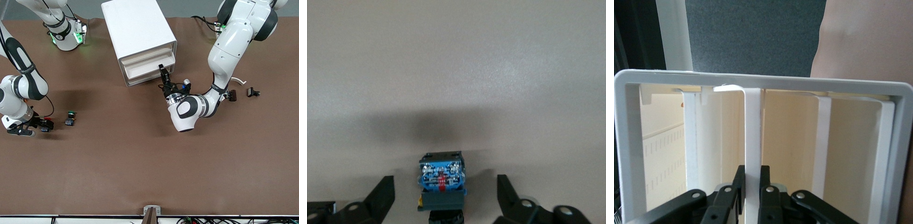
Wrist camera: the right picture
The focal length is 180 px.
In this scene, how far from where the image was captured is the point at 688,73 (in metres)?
0.168

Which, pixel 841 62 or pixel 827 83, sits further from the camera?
pixel 841 62

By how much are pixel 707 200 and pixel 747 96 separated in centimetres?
8.0

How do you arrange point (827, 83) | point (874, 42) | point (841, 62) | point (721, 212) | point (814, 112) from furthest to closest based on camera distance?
1. point (841, 62)
2. point (874, 42)
3. point (814, 112)
4. point (827, 83)
5. point (721, 212)

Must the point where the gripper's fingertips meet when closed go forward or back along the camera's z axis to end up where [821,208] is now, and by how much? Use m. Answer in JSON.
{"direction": "back", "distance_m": 0.066}

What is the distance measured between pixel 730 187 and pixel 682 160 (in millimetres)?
218

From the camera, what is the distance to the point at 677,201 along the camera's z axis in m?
0.104

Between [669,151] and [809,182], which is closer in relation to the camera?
[809,182]

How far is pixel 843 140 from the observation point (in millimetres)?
207

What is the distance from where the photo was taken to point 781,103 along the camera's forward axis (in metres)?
0.207

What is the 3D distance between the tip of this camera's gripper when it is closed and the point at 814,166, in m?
0.065

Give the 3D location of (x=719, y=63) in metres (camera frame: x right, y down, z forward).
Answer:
(-0.679, -0.758, 2.720)

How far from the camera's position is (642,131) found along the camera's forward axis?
0.200 m

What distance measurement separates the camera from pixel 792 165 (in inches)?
9.20

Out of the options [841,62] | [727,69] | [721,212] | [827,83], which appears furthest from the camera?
[727,69]

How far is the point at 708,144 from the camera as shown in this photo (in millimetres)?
207

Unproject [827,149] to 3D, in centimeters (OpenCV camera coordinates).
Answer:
(6.2, 3.5, 18.0)

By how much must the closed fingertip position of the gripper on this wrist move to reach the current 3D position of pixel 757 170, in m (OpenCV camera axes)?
(0.004, -0.018, -0.021)

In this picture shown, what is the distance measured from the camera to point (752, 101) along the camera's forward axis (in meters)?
0.148

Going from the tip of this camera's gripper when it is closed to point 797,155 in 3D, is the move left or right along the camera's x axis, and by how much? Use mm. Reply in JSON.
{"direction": "right", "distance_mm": 52}

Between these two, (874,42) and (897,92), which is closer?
(897,92)

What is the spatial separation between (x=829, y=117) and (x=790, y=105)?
48 mm

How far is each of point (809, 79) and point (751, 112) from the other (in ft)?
0.213

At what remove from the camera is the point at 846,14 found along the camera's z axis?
355mm

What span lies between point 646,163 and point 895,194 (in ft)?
0.906

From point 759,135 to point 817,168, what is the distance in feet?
0.260

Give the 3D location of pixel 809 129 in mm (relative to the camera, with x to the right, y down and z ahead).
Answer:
(52, 18, 214)
